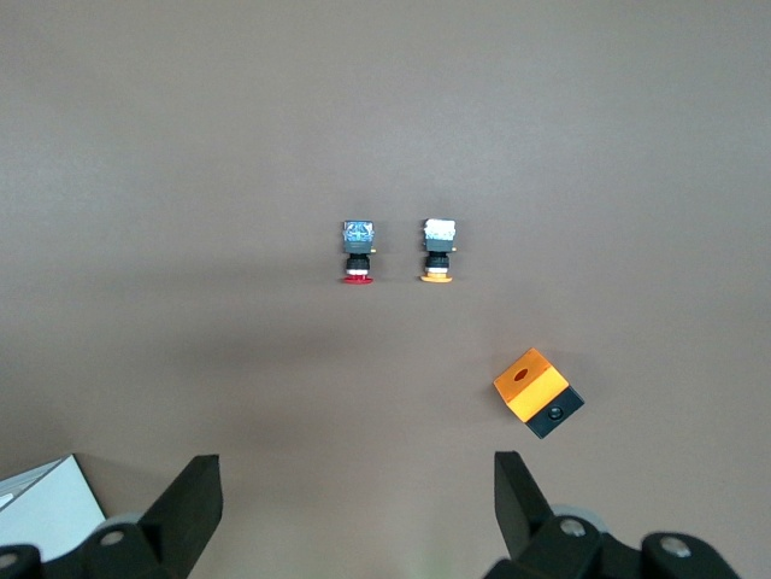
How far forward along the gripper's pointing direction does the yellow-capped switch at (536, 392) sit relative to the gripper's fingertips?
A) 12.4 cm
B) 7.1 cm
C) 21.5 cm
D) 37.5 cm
D
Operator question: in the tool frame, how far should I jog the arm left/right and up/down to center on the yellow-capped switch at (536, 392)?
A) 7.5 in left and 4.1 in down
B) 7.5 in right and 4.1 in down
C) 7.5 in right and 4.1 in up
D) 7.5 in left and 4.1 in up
B
